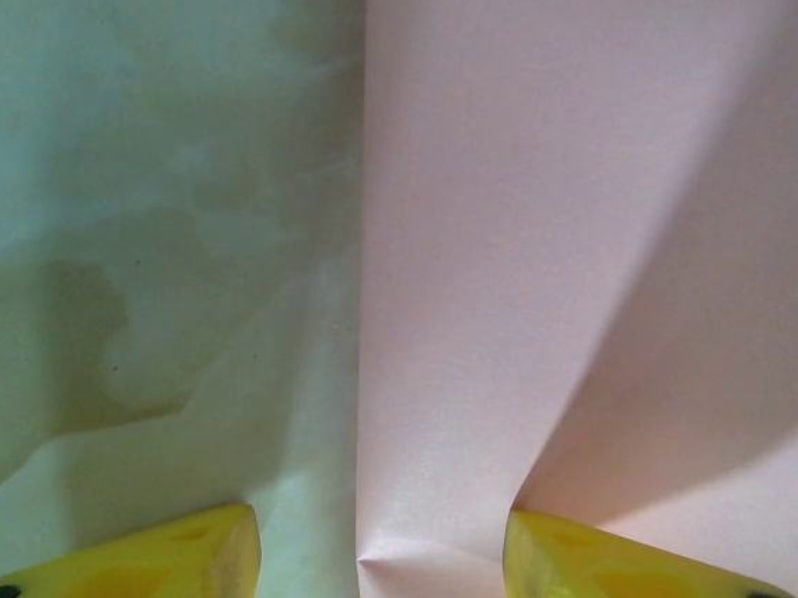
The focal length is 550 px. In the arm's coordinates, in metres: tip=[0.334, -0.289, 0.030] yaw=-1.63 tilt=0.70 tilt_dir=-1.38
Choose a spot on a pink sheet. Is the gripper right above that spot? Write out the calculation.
Pink sheet: at (590, 165)
Where the gripper would land: (333, 498)
Offset right in the image ≈ 0.041 m
Offset up in the image ≈ 0.061 m
Image right, in the arm's axes = (cos(yaw), sin(yaw)) = (cos(-1.63), sin(-1.63)) = (-0.059, -0.998)
Image up, in the arm's axes = (-sin(yaw), cos(yaw)) = (0.998, -0.059)
Move = offset right × image right + offset up × image up = 0.041 × (-0.059, -0.998) + 0.061 × (0.998, -0.059) = (0.058, -0.045) m
New position = tip + move = (0.334, -0.289) + (0.058, -0.045) = (0.392, -0.334) m
Length of the move = √(0.058² + (-0.045)²) = 0.073 m
Lined up (within 0.02 m)? 0.073 ≥ 0.02, so no
